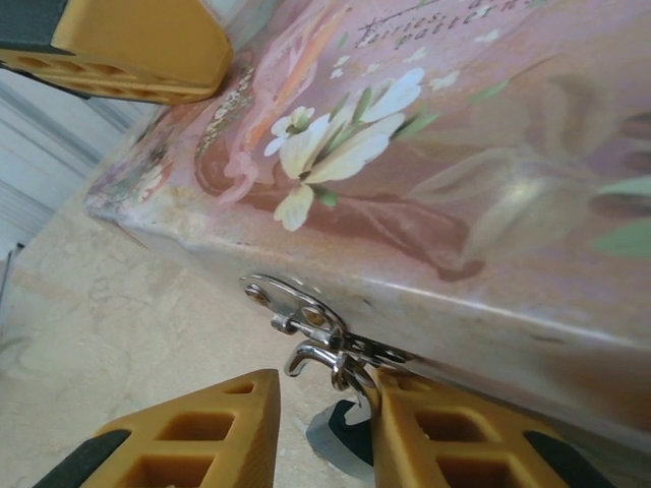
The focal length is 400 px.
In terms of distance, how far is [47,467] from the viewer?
0.222 m

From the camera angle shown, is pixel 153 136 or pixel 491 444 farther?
pixel 153 136

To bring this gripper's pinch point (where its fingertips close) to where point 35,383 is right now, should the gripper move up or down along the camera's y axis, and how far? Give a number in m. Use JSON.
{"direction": "down", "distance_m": 0.070}

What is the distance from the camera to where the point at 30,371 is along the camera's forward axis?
313 mm

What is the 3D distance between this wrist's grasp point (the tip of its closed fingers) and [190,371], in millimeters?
122

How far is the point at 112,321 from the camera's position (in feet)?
0.895

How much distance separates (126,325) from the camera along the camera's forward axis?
0.257 meters

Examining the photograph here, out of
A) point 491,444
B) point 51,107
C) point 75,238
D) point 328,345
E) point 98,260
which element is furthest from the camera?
point 51,107

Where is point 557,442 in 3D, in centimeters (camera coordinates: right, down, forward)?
(3.6, 3.1, 6.1)

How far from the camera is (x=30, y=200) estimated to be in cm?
60.5

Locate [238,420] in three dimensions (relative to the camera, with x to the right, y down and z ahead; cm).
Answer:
(-1.5, 3.1, 6.8)

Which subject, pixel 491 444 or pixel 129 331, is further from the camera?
pixel 129 331

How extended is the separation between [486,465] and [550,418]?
0.075ft

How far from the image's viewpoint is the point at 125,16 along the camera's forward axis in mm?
94

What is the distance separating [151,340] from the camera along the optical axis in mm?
229

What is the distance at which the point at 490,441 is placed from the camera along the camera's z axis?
62mm

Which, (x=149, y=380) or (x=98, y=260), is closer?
(x=149, y=380)

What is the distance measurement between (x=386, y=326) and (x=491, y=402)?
0.031m

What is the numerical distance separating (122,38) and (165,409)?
84 mm

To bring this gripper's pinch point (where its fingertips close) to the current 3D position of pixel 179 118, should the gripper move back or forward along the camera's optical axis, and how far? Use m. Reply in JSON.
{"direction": "forward", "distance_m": 0.036}

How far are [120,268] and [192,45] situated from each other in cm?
25.4

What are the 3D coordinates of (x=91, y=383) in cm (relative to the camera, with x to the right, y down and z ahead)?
(-14.6, 8.7, 24.3)

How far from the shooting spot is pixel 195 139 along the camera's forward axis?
11.2 cm

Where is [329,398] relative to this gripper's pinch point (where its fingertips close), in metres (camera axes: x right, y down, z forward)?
(0.000, 0.018, 0.043)

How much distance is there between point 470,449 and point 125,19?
11.5 centimetres

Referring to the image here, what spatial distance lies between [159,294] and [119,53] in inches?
7.36

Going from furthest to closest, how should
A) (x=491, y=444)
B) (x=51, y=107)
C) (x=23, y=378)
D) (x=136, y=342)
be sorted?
(x=51, y=107) > (x=23, y=378) > (x=136, y=342) > (x=491, y=444)
